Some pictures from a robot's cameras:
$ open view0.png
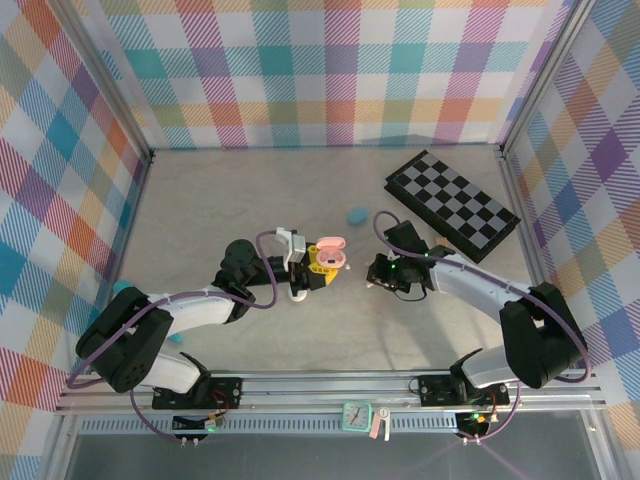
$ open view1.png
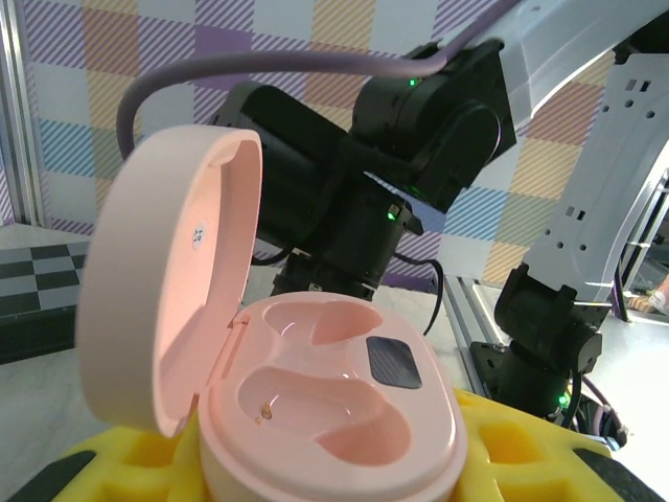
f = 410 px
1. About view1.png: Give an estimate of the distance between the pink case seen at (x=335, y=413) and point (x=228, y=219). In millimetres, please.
50
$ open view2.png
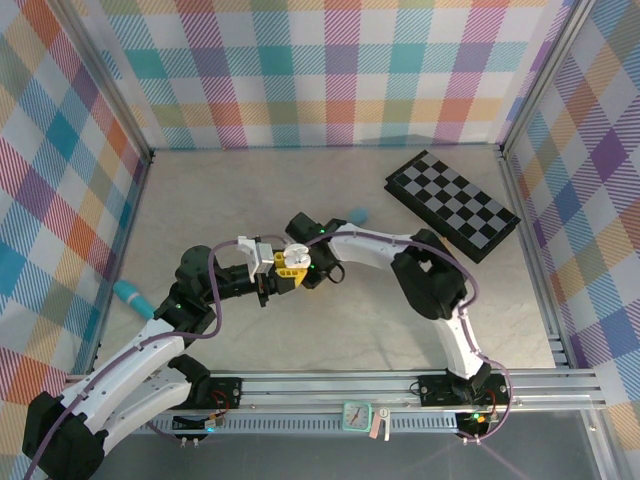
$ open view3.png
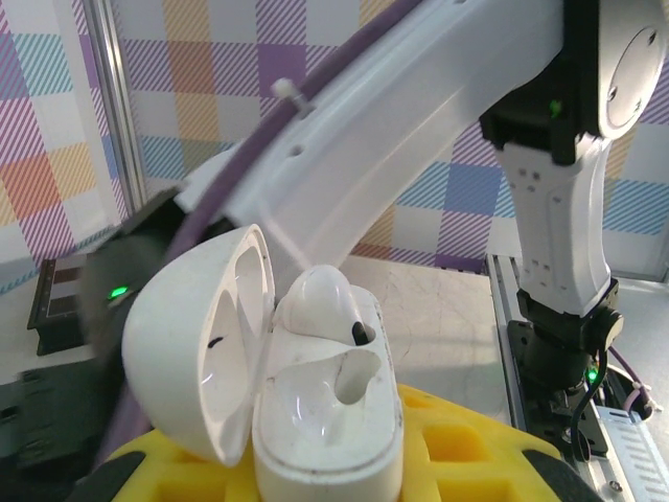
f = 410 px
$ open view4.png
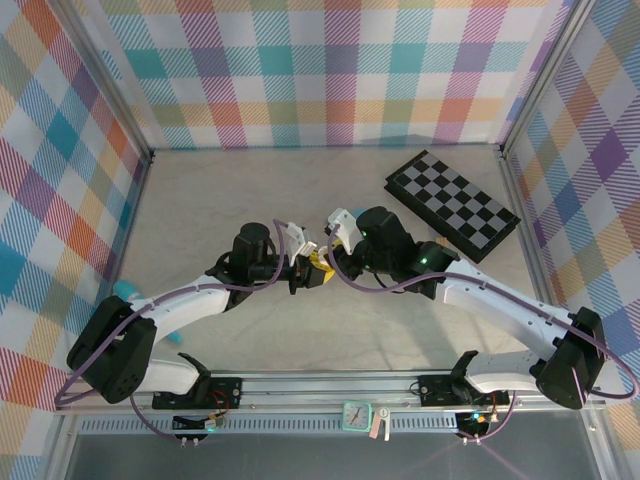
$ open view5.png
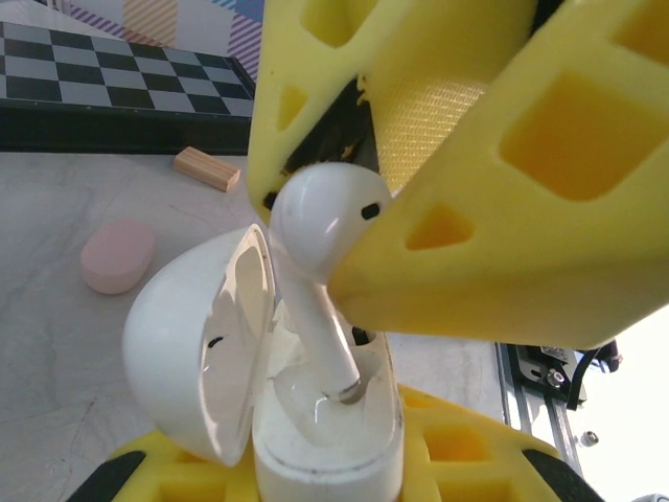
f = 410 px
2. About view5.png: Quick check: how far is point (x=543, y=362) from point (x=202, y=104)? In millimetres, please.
434
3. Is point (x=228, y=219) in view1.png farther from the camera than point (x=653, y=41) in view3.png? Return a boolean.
False
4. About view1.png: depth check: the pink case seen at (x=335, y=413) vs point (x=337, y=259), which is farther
point (x=337, y=259)
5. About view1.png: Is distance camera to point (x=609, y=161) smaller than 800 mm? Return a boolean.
True
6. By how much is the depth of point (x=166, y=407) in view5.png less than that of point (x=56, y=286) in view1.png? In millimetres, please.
397
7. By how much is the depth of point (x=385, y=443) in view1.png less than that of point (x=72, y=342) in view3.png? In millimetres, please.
443
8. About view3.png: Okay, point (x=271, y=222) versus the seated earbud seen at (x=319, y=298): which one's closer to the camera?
seated earbud seen at (x=319, y=298)
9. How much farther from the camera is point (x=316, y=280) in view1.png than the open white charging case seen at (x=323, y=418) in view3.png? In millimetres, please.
166
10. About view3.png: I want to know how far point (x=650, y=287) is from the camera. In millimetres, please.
677
